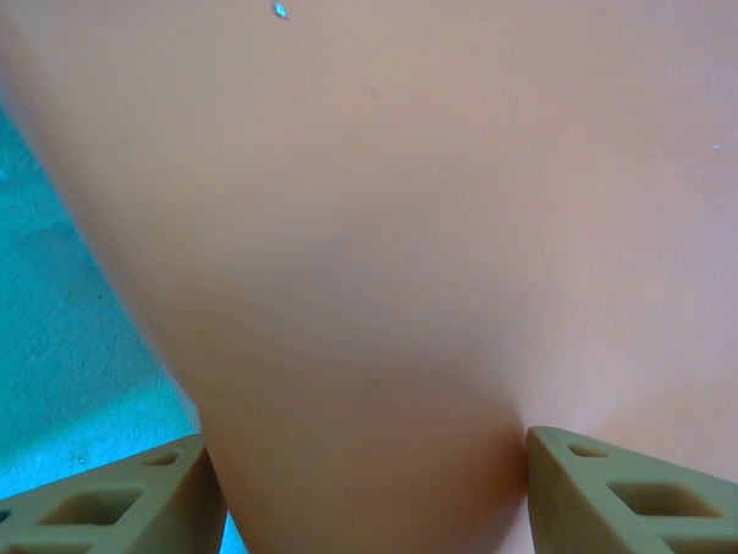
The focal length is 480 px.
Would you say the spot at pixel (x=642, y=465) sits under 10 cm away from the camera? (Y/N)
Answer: Y
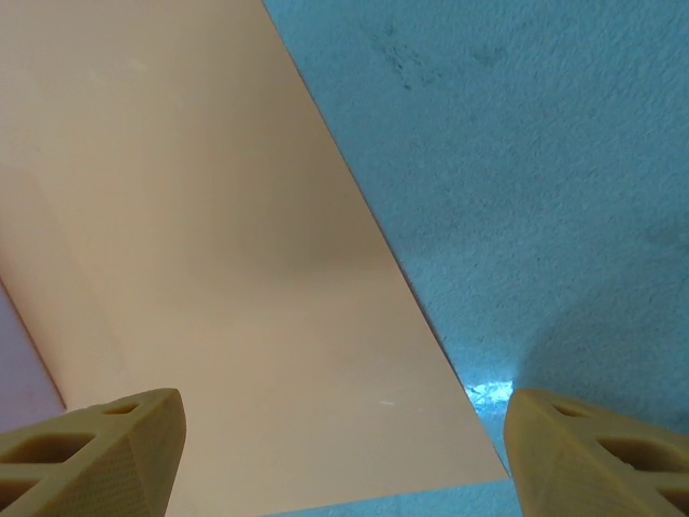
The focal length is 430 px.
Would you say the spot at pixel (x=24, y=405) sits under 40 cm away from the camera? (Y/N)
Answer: Y
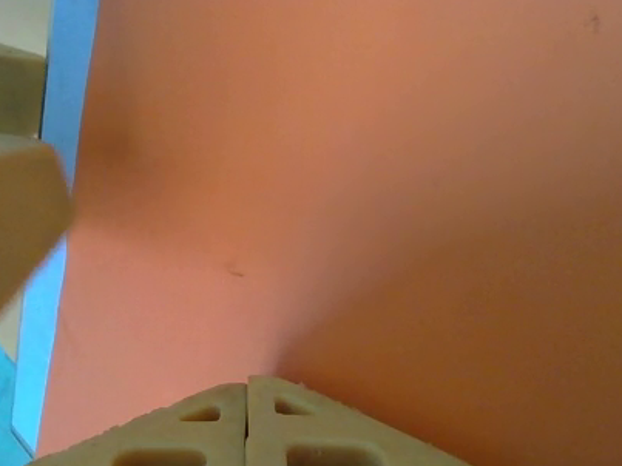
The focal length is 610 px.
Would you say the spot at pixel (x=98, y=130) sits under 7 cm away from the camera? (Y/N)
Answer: N
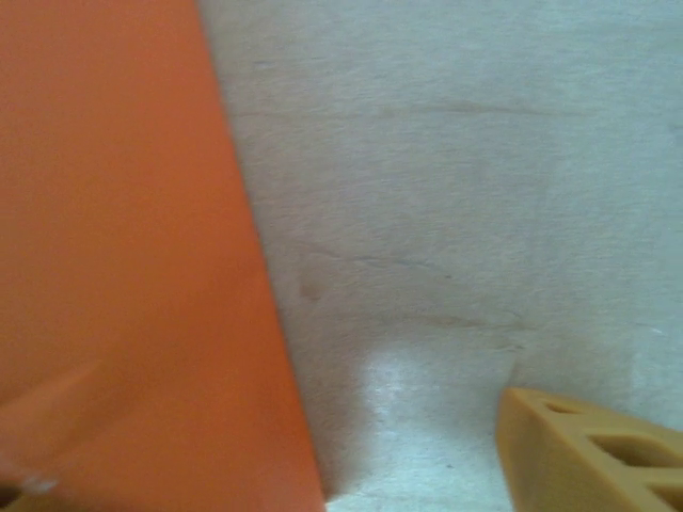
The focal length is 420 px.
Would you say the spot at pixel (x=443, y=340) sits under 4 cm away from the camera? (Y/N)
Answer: N
